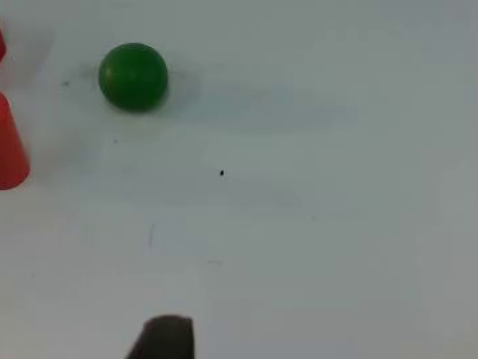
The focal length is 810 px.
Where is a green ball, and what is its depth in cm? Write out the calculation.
Position in the image: (131, 73)
Opposite edges: (98, 77), (168, 77)
Size in the image = 168 − 98 = 70 px
True size ≈ 4.3 cm
Distance from the camera = focal length × true size / size in the image = 810 × 4.3 / 70 = 49.8 cm
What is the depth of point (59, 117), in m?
0.529
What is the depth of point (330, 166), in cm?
49.8
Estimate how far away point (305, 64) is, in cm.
55.6
